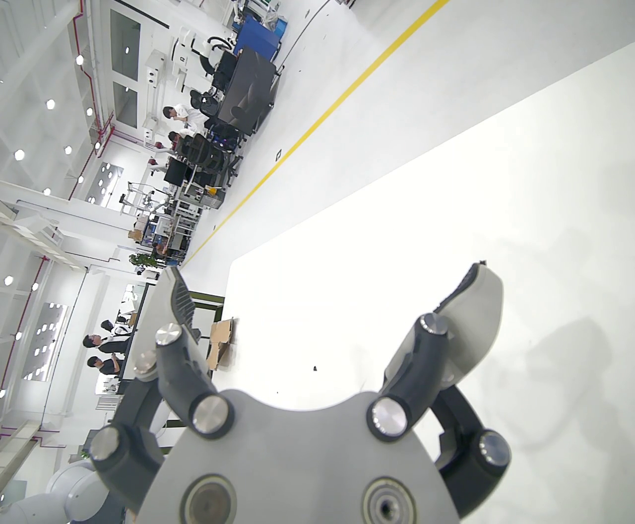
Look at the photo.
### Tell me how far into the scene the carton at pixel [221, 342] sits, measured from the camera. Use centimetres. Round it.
70 cm

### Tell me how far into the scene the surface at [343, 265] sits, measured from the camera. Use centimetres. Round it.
39 cm

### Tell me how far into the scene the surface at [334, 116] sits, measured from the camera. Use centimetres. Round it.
175 cm

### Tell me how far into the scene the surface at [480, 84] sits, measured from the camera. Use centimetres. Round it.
90 cm

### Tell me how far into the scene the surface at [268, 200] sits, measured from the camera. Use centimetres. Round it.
224 cm

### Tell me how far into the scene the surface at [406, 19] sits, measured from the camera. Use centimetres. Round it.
141 cm

